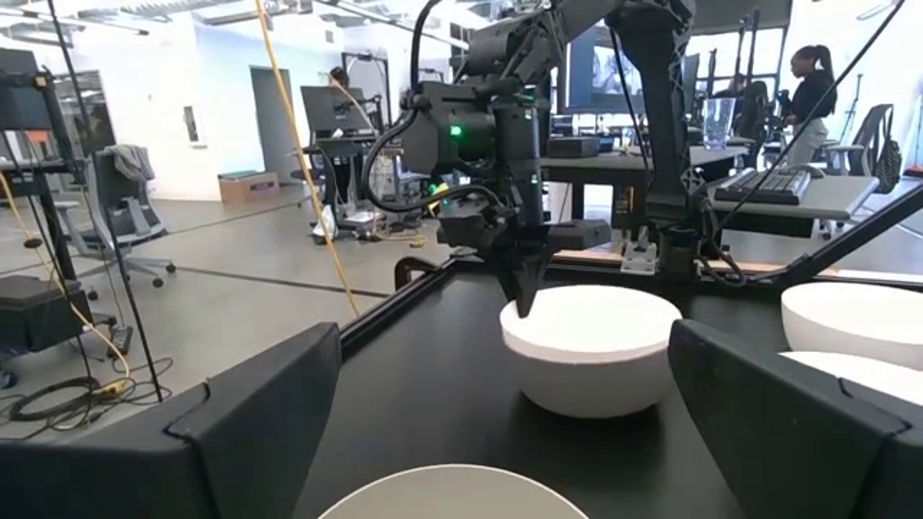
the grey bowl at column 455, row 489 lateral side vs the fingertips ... left
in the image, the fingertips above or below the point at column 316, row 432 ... above
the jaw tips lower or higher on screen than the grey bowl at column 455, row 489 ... higher
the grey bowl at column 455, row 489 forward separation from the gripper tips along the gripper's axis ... 0.11 m
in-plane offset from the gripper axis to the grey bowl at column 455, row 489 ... left: 0.02 m, down: 0.16 m
